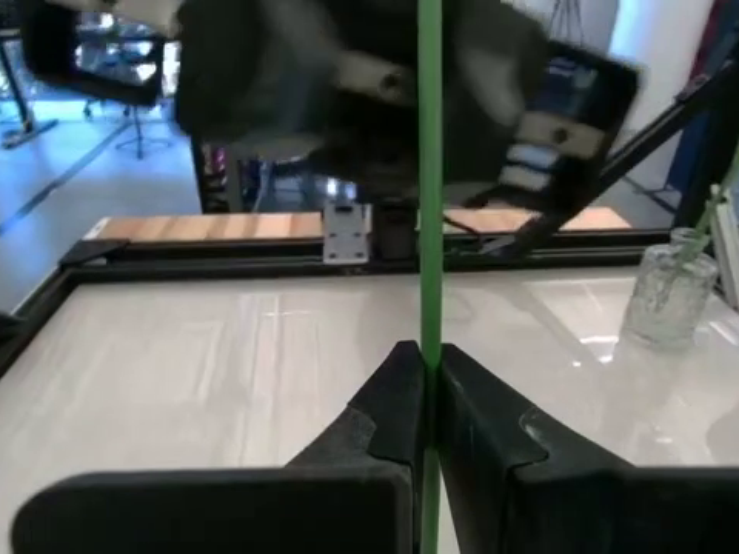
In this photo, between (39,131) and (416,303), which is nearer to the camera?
(416,303)

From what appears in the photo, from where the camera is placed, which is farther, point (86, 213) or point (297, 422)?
point (86, 213)

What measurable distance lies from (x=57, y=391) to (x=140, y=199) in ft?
9.068

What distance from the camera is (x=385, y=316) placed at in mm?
517

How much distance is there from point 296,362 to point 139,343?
153 millimetres

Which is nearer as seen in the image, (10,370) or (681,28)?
(10,370)

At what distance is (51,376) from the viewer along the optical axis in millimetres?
433

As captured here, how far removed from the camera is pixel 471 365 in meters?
0.093

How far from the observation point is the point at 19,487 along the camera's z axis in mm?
339

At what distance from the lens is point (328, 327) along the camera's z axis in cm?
50.0

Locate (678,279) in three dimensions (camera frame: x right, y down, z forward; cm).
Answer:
(28.4, 0.2, 44.8)

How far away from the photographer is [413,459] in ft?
0.199

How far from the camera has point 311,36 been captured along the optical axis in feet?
0.416

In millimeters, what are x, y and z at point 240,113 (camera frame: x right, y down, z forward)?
(-34, -43, 131)

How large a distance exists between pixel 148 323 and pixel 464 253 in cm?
35.5

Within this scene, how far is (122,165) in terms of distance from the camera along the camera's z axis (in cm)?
338.4

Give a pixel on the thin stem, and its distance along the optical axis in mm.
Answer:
(431, 342), 99 mm

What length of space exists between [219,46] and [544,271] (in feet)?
1.766
